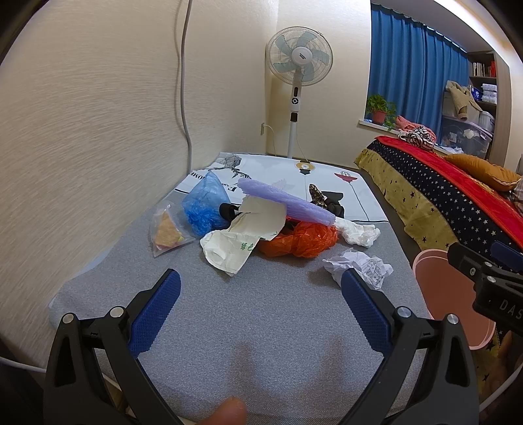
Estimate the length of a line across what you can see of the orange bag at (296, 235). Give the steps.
Real size ≈ 4.3 cm
Opposite edges: (296, 256), (297, 224)
Size in the image = √((297 - 296)² + (256 - 224)²) = 32 px
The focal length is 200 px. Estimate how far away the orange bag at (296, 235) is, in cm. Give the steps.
Depth = focal length × real size / size in the image = 200 × 4.3 / 32 = 26.9 cm
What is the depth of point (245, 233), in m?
0.288
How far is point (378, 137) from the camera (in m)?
0.994
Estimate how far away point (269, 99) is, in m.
1.380
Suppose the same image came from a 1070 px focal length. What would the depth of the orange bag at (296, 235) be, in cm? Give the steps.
Depth = focal length × real size / size in the image = 1070 × 4.3 / 32 = 143.8 cm
